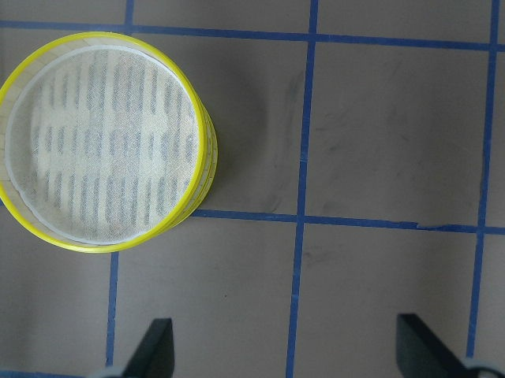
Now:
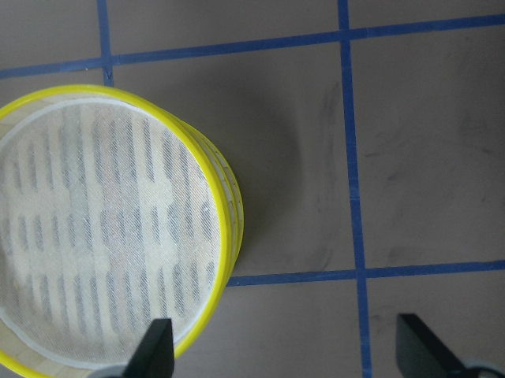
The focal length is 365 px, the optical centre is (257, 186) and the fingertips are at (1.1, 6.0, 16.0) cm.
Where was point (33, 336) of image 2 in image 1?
[43, 216]
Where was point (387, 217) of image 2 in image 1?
[325, 178]
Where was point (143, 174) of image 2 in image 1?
[147, 107]
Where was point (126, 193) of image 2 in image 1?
[133, 119]
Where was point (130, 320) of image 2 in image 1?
[120, 214]
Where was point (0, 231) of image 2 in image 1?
[31, 135]
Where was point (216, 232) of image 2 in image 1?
[195, 156]
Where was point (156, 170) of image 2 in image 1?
[158, 106]
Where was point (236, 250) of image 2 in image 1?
[207, 177]
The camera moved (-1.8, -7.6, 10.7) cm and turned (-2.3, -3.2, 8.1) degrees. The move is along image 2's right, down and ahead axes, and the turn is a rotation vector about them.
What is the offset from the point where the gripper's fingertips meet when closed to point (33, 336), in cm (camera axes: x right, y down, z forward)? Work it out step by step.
Match in image 1: (43, 216)
Lens distortion: small
With the camera's turn undone = (43, 216) rotated by (2.3, 3.2, -8.1) degrees = (75, 228)
Disparity in y = 228 − 336 = -108 px
Pixels from centre = 228 − 186 = 42 px
Depth = (focal length × move down − pixels from centre × move ahead) ÷ disparity = (365 × (-7.6) − 42 × 10.7) ÷ (-108) = (-2774 − 449.4) ÷ (-108) = -3223.4 ÷ (-108) = 29.8 cm
Right of the camera ≈ -18.4 cm
Down from the camera ≈ 12.4 cm
From the fingertips = (right, down, depth) − fingertips = (-18.4, 12.4, 29.8) − (1.1, 6.0, 16.0) = (-19.5, 6.4, 13.8) cm
Between the fingers? no
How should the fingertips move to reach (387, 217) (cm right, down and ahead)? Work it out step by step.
Match in image 1: (325, 178)
Lens distortion: small
With the camera's turn undone = (325, 178) rotated by (2.3, 3.2, -8.1) degrees = (344, 152)
Disparity in y = 152 − 217 = -65 px
Pixels from centre = 152 − 186 = -34 px
Depth = (focal length × move down − pixels from centre × move ahead) ÷ disparity = (365 × (-7.6) − (-34) × 10.7) ÷ (-65) = (-2774 − (-363.8)) ÷ (-65) = -2410.2 ÷ (-65) = 37.1 cm
Right of the camera = (x − centre x) × depth ÷ focal length = (387 − 257) × 37.1 ÷ 365 = 13.2 cm
Down from the camera = (y − centre y) × depth ÷ focal length = (217 − 186) × 37.1 ÷ 365 = 3.2 cm
From the fingertips = (right, down, depth) − fingertips = (13.2, 3.2, 37.1) − (1.1, 6.0, 16.0) = (12.1, -2.8, 21.1) cm
Between the fingers? no
